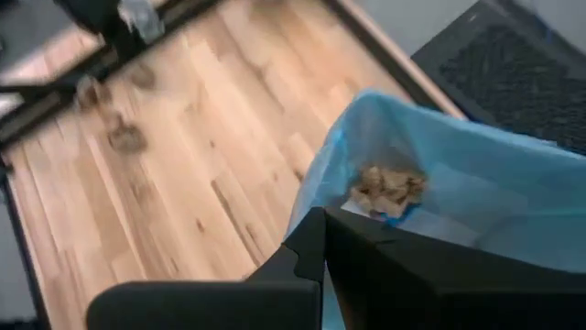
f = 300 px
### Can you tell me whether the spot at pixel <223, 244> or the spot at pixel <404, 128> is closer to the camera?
The spot at pixel <404, 128>

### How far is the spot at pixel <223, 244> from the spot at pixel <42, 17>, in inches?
87.9 inches

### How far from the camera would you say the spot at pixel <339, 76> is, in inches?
20.7 inches

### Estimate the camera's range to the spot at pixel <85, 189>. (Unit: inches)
22.3 inches

